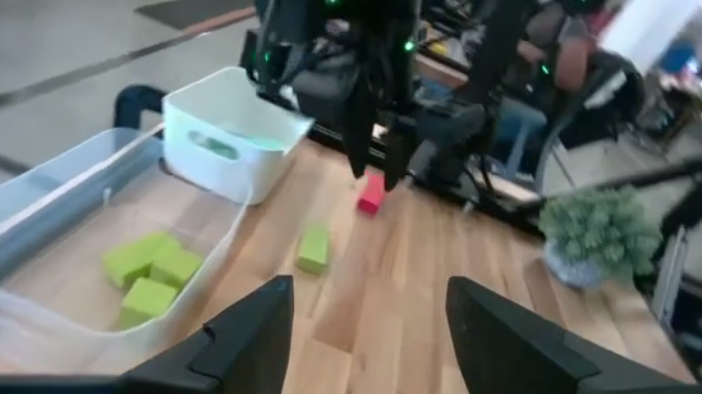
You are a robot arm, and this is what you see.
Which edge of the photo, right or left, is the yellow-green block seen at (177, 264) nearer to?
left
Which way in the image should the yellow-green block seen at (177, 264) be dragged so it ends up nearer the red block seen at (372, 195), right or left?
right
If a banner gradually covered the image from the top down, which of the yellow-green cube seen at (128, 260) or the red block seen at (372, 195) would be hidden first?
the red block
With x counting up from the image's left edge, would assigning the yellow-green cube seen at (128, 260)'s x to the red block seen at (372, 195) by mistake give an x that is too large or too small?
too small
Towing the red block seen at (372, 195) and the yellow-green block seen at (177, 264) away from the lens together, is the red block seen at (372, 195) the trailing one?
no
